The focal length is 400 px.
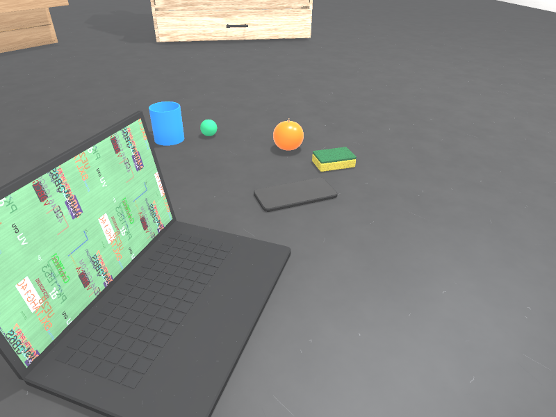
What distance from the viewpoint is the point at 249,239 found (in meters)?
0.664

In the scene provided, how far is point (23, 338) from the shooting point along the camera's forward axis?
44.6cm

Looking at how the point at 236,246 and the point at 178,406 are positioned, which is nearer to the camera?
the point at 178,406

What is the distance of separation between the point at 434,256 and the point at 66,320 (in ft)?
1.793

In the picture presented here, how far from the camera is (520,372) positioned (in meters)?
0.477

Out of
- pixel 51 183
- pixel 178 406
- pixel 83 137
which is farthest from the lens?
pixel 83 137

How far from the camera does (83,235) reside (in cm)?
51.5

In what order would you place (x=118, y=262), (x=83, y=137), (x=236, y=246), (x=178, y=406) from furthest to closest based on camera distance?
(x=83, y=137)
(x=236, y=246)
(x=118, y=262)
(x=178, y=406)

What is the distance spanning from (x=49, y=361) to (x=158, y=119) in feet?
2.034

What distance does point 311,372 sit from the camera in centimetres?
47.5

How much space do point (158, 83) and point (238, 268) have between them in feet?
3.373

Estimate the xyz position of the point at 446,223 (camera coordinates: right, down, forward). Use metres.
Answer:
(0.308, 0.027, 0.727)

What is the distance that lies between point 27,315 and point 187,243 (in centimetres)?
25.1

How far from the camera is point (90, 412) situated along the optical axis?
432mm

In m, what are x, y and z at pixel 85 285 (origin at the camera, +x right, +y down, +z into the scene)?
(-0.253, 0.101, 0.525)

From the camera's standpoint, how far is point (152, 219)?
64.4cm

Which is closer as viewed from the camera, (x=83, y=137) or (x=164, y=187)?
(x=164, y=187)

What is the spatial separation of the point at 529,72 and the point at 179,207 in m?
1.528

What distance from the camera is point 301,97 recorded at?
129.3 cm

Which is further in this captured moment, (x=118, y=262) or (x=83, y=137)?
(x=83, y=137)

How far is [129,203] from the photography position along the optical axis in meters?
0.592

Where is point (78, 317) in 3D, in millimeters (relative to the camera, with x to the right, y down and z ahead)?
(-259, 142, 518)

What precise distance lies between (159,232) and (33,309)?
0.777ft
